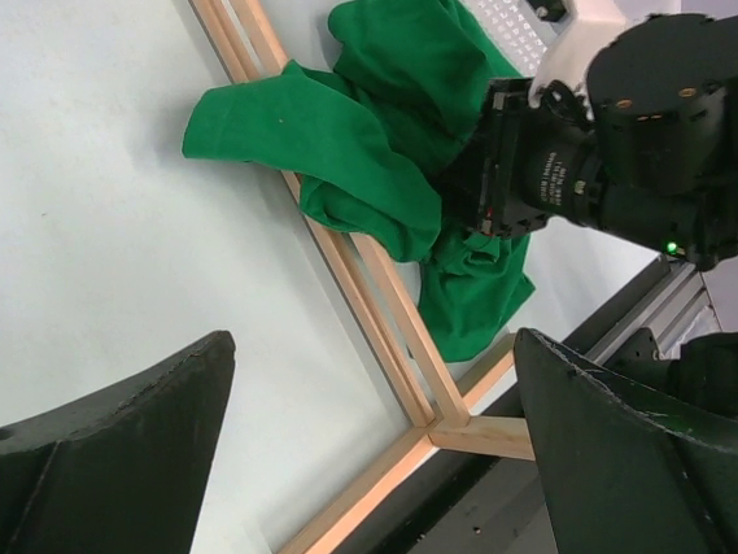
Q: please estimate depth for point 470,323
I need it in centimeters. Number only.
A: 40.6
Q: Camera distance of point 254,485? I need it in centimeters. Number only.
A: 30.2
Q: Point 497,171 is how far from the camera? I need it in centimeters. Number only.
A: 30.6
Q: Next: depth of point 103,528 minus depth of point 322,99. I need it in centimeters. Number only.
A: -22.2
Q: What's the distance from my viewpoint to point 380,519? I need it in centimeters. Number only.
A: 34.9
